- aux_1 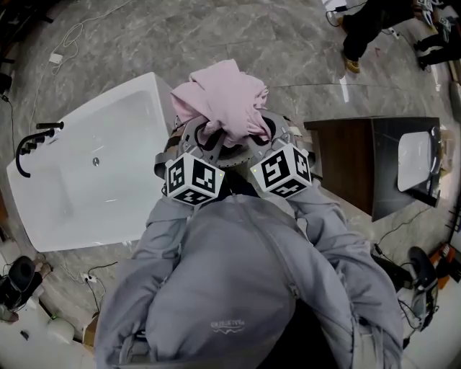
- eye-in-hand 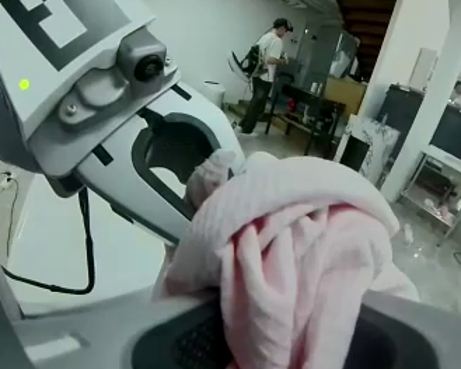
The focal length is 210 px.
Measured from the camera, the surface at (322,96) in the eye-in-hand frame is 2.69 m away.
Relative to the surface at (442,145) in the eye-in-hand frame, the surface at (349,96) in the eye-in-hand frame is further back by 0.84 m.
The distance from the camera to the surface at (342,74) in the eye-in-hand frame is 2.84 m.
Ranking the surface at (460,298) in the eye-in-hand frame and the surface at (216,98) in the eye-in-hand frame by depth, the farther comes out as the surface at (216,98) in the eye-in-hand frame.
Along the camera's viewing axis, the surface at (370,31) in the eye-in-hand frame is 2.58 m out.
